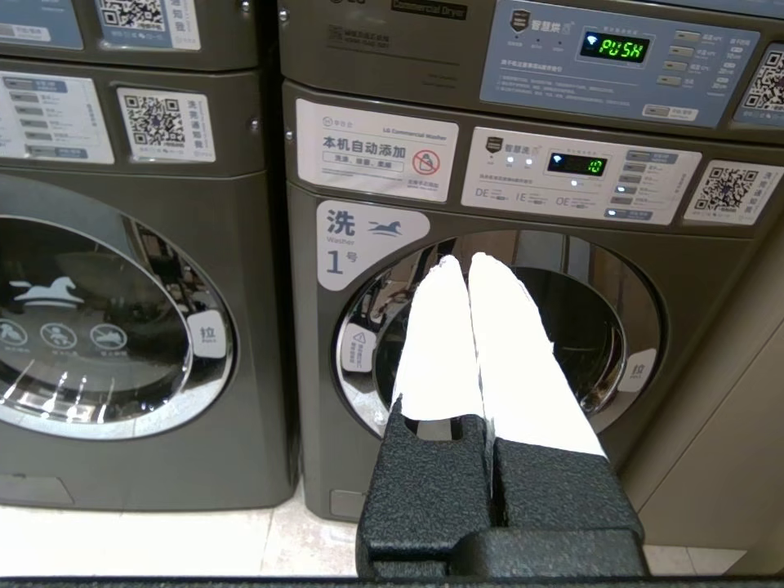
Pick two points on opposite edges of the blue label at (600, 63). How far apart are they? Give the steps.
Actual size ~ 27.9 cm
Edges: (489, 48), (737, 82)
Size in pixels = sqrt((737 - 489)**2 + (82 - 48)**2) = 250 px
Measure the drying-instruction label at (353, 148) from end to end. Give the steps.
Actual size ~ 18.9 cm
Edges: (296, 140), (452, 164)
Size in pixels = sqrt((452 - 296)**2 + (164 - 140)**2) = 158 px
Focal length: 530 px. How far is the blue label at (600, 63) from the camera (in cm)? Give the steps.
Distance from the camera = focal length * actual size / size in pixels = 530 * 27.9 / 250 = 59.1 cm
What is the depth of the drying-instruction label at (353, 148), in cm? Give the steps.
Distance from the camera = focal length * actual size / size in pixels = 530 * 18.9 / 158 = 63.4 cm
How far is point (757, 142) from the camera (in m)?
0.64
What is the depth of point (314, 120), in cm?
61.9
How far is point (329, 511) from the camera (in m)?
1.19
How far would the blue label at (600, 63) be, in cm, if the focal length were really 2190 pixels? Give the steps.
Distance from the camera = focal length * actual size / size in pixels = 2190 * 27.9 / 250 = 244.4 cm
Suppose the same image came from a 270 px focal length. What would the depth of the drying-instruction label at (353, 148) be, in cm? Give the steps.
Distance from the camera = focal length * actual size / size in pixels = 270 * 18.9 / 158 = 32.3 cm
